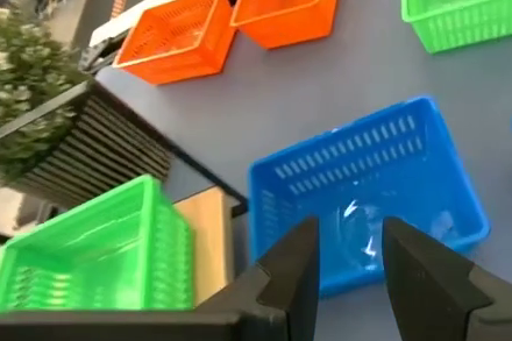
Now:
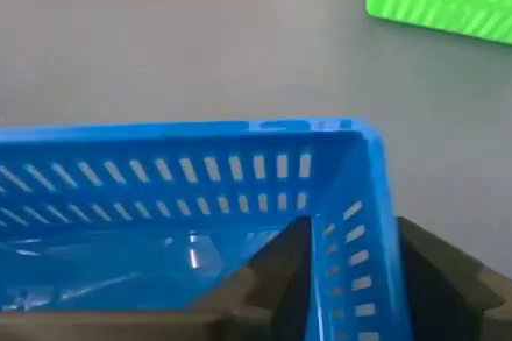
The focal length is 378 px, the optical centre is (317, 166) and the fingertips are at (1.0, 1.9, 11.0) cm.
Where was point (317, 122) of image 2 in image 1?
[404, 101]
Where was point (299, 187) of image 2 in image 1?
[410, 134]
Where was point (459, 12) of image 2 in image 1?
[473, 32]
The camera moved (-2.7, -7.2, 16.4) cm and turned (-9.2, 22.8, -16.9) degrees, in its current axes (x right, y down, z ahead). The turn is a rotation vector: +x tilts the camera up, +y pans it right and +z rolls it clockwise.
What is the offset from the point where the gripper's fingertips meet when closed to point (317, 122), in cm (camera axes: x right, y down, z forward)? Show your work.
Same point in image 1: (404, 101)
Lens distortion: small
Corrected for the turn = (404, 101) rotated by (9.2, -22.8, 16.9) degrees = (278, 45)
Disparity in y = 45 - 122 = -77 px
Pixels from centre = 45 - 166 = -121 px
Depth = (focal length * move down - pixels from centre * move ahead) / disparity = (378 * (-7.2) - (-121) * 16.4) / (-77) = (-2721.6 - (-1984.4)) / (-77) = -737.2 / (-77) = 9.6 cm
Right of the camera = (x - centre x) * depth / focal length = (317 - 317) * 9.6 / 378 = 0.0 cm
Down from the camera = (y - centre y) * depth / focal length = (122 - 166) * 9.6 / 378 = -1.1 cm
From the fingertips = (right, down, depth) - fingertips = (0.0, -1.1, 9.6) - (1.0, 1.9, 11.0) = (-1.0, -3.0, -1.4) cm
Is that point where the fingertips would close? no
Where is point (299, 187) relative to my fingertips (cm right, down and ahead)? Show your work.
Same point in image 1: (410, 134)
Lens distortion: small
Corrected for the turn = (410, 134) rotated by (9.2, -22.8, 16.9) degrees = (274, 79)
Disparity in y = 79 - 187 = -108 px
Pixels from centre = 79 - 166 = -87 px
Depth = (focal length * move down - pixels from centre * move ahead) / disparity = (378 * (-7.2) - (-87) * 16.4) / (-108) = (-2721.6 - (-1426.8)) / (-108) = -1294.8 / (-108) = 12.0 cm
Right of the camera = (x - centre x) * depth / focal length = (299 - 317) * 12.0 / 378 = -0.6 cm
Down from the camera = (y - centre y) * depth / focal length = (187 - 166) * 12.0 / 378 = 0.7 cm
From the fingertips = (right, down, depth) - fingertips = (-0.6, 0.7, 12.0) - (1.0, 1.9, 11.0) = (-1.6, -1.2, 1.0) cm
Is that point where the fingertips would close? maybe
